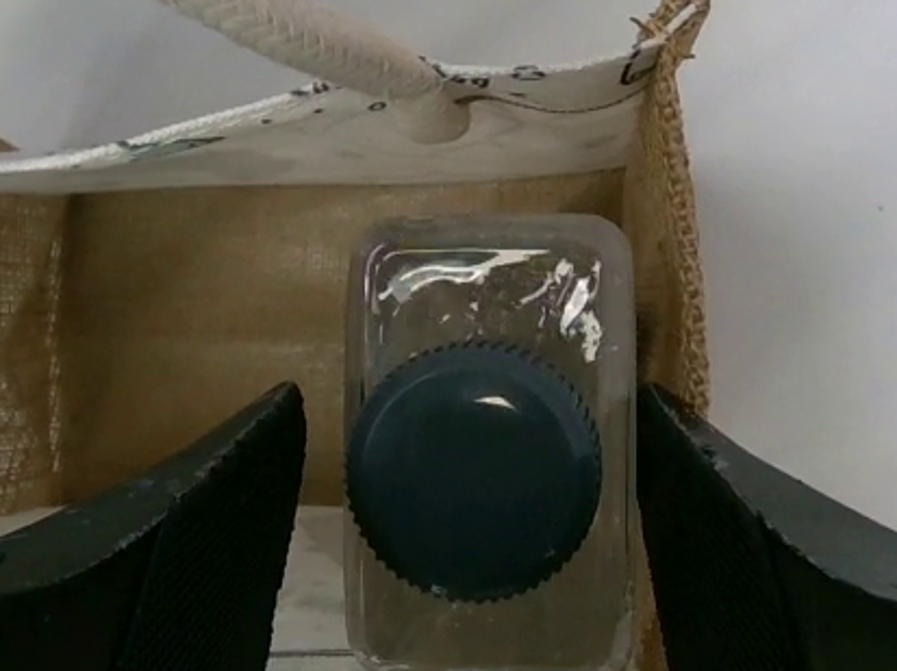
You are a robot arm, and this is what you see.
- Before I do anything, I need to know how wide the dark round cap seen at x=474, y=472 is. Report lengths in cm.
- 3.5 cm
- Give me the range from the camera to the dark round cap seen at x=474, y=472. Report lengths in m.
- 0.115 m
